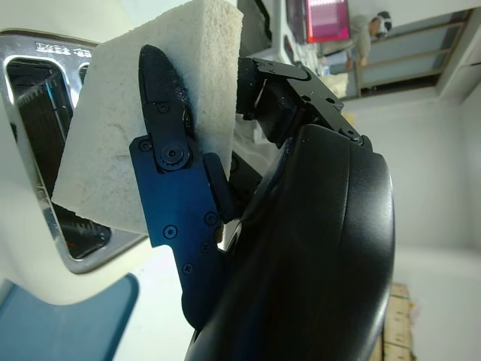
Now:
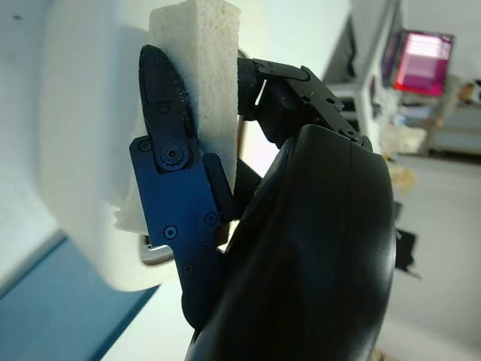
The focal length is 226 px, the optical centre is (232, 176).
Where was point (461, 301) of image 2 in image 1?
[425, 209]
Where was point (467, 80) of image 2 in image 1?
[373, 15]
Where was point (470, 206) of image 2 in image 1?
[408, 126]
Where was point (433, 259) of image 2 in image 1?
[391, 182]
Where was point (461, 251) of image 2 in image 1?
[412, 167]
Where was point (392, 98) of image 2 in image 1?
[311, 52]
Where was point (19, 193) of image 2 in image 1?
out of view
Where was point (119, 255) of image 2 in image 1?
[41, 272]
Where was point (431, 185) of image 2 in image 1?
[371, 119]
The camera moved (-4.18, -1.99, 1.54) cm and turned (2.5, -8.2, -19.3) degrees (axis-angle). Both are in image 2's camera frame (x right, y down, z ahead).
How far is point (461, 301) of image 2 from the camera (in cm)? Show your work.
Match in image 1: (425, 209)
Lens distortion: too large to triangulate
Estimated depth ≈ 269.6 cm
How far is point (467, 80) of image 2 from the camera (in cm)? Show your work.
Match in image 1: (373, 15)
Lens distortion: too large to triangulate
Estimated depth ≈ 222.6 cm
